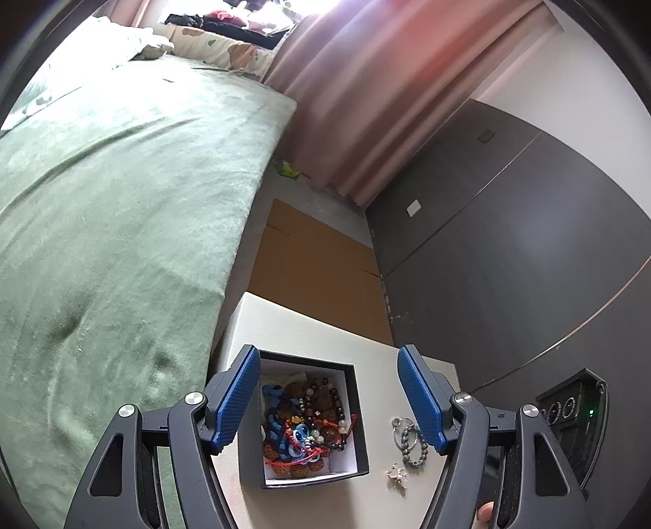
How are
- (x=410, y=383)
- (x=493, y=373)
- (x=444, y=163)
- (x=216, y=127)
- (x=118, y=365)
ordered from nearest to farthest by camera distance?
(x=410, y=383) → (x=118, y=365) → (x=216, y=127) → (x=493, y=373) → (x=444, y=163)

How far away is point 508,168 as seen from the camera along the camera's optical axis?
0.800 m

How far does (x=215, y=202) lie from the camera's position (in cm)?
35.4

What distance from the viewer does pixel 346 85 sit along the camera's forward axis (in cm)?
105.2

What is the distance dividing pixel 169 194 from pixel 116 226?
0.103 meters

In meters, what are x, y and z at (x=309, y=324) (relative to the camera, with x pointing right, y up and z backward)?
(-0.023, -0.054, -0.322)

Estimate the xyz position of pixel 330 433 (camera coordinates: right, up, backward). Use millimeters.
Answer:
(3, -146, -212)

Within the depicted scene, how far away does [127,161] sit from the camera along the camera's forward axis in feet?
0.908

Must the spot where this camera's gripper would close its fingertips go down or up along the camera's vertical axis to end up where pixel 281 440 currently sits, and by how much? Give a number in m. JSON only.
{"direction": "down", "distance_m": 0.102}

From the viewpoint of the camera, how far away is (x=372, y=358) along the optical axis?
350mm

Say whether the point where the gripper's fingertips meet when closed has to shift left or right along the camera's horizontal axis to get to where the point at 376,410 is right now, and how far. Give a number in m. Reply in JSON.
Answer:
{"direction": "right", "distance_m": 0.065}

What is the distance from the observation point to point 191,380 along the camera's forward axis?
0.197m

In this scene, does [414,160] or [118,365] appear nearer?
[118,365]

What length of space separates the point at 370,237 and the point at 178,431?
1605mm

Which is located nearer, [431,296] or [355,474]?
[355,474]

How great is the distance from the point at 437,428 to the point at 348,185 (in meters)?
1.626

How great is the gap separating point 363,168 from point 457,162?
1.915ft

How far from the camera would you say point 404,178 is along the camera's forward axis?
148.6 centimetres

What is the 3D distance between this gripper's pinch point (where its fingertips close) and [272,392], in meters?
0.114

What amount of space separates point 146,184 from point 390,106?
1.353 meters

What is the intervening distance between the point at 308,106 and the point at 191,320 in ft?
4.613

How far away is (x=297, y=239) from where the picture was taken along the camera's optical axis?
115.2 cm

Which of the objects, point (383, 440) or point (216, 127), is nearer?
point (383, 440)

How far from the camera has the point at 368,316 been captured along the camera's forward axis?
111.5cm

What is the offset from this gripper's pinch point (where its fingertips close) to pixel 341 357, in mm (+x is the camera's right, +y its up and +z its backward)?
(19, -64, -190)

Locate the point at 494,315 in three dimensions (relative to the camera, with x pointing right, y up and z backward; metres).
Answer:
(0.573, -0.111, -0.715)

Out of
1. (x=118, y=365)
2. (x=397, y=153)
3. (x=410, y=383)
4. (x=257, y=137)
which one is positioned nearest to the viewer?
(x=410, y=383)
